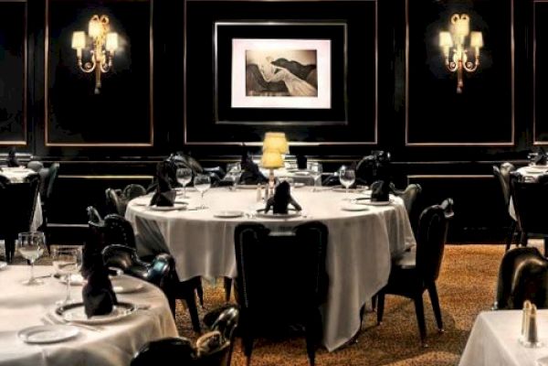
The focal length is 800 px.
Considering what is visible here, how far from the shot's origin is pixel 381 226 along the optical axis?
4727mm

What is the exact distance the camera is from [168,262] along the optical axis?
293cm

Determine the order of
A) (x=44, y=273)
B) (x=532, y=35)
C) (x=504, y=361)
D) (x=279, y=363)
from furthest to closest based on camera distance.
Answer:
(x=532, y=35) > (x=279, y=363) > (x=44, y=273) > (x=504, y=361)

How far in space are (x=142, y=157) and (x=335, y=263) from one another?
4.62 metres

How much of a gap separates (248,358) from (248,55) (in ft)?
16.8

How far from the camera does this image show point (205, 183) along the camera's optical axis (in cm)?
515

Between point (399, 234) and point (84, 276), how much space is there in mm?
2888

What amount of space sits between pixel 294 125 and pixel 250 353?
4.80 metres

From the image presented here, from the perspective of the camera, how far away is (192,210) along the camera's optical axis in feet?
15.9

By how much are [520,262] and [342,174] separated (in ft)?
9.53

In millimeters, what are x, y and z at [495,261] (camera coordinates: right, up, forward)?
(2115, -746, 7625)

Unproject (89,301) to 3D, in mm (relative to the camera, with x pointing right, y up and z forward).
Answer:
(-520, -334, 2258)

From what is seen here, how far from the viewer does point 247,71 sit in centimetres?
880

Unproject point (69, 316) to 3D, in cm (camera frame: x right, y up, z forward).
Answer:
(-58, -38, 228)

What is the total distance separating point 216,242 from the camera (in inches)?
178

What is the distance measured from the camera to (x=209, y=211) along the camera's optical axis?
4.83 m

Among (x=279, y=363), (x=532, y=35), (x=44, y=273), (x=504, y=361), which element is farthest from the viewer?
(x=532, y=35)

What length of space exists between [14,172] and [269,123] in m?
2.76

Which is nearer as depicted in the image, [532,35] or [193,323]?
[193,323]

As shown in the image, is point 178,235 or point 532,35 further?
point 532,35

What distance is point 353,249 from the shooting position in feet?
14.9

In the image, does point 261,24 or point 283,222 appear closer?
point 283,222

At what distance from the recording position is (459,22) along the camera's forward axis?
8.58 metres
